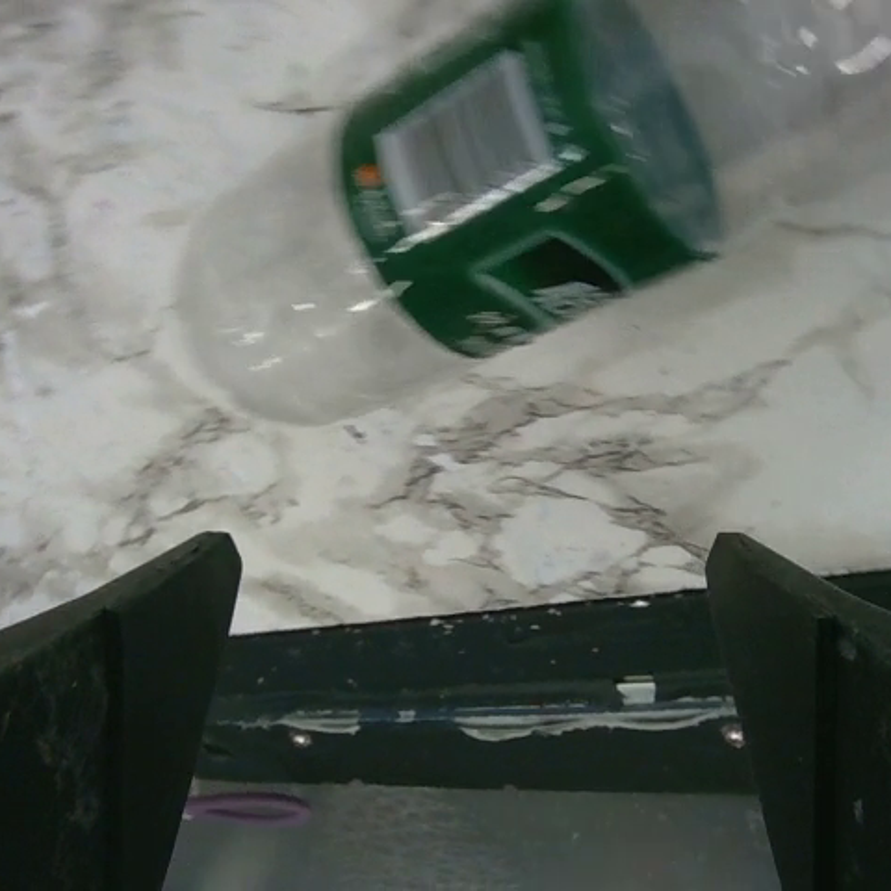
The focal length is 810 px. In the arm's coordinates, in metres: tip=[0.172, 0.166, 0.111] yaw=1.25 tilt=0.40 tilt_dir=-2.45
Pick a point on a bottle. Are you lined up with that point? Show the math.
Bottle: at (572, 149)
Going straight down, the gripper lands at: (596, 308)
Offset right in the picture ≈ 0.008 m, ignoring height (the point only appears left of the landing spot because of the viewpoint)
Offset up in the picture ≈ 0.065 m
Picture right, in the arm's axes = (cos(yaw), sin(yaw)) = (cos(1.25), sin(1.25)) = (0.315, 0.949)
Picture up, in the arm's axes = (-sin(yaw), cos(yaw)) = (-0.949, 0.315)
Move = offset right · picture right + offset up · picture up = 0.008 · (0.315, 0.949) + 0.065 · (-0.949, 0.315) = (-0.059, 0.028) m
Goal = tip + move = (0.172, 0.166) + (-0.059, 0.028) = (0.113, 0.194) m
Length of the move = √((-0.059)² + 0.028²) = 0.065 m
Lined up (within 0.02 m)? 0.065 ≥ 0.02, so no
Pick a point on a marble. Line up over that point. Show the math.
Marble: at (862, 398)
Going straight down, the gripper lands at: (596, 308)
Offset right in the picture ≈ 0.074 m
Offset up in the picture ≈ -0.016 m
Picture right, in the arm's axes = (cos(yaw), sin(yaw)) = (cos(1.25), sin(1.25)) = (0.315, 0.949)
Picture up, in the arm's axes = (-sin(yaw), cos(yaw)) = (-0.949, 0.315)
Move = offset right · picture right + offset up · picture up = 0.074 · (0.315, 0.949) + (-0.016) · (-0.949, 0.315) = (0.038, 0.065) m
Goal = tip + move = (0.172, 0.166) + (0.038, 0.065) = (0.210, 0.231) m
Length of the move = √(0.038² + 0.065²) = 0.075 m
Already lined up (within 0.02 m)? 0.075 ≥ 0.02, so no
